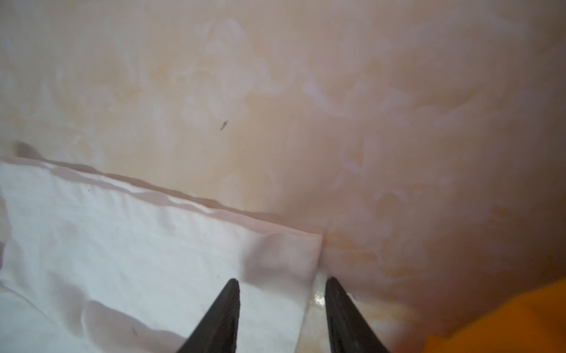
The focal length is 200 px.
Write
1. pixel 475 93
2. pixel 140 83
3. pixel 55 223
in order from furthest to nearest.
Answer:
pixel 55 223, pixel 140 83, pixel 475 93

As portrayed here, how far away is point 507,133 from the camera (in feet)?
0.239

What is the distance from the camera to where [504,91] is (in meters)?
0.071

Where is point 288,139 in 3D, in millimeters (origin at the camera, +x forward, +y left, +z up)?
(87, -3, 15)

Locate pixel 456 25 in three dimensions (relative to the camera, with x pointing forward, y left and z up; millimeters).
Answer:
(70, -61, 50)

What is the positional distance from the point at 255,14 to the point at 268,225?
0.281ft

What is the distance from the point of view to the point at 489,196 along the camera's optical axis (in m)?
0.078

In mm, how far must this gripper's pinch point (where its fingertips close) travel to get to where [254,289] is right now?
18

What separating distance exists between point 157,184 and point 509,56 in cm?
15.4

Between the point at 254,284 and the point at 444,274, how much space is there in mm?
88

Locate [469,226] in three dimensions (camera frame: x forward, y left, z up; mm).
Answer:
(81, -77, -19)

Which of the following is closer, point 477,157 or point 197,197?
point 477,157

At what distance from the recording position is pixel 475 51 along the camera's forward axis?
7.0 centimetres

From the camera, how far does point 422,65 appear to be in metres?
0.073

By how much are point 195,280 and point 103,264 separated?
0.062 meters

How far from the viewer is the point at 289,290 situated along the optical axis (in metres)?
0.101

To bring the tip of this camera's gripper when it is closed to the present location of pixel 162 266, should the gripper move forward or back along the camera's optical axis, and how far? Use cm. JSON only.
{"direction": "forward", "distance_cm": 1.9}

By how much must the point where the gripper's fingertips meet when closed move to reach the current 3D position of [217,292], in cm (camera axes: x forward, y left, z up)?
(1.5, 3.4, -1.0)

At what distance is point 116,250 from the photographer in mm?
117

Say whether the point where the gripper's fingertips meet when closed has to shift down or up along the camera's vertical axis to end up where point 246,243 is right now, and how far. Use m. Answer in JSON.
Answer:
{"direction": "up", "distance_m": 0.019}

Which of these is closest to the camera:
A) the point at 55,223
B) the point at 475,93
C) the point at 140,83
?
the point at 475,93

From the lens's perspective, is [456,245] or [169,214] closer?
[456,245]

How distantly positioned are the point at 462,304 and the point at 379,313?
0.115 ft

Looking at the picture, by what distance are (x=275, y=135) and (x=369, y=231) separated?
5.8 centimetres

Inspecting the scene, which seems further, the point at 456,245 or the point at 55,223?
the point at 55,223

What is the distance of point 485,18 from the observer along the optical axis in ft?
0.223

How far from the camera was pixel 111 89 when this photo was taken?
0.321ft
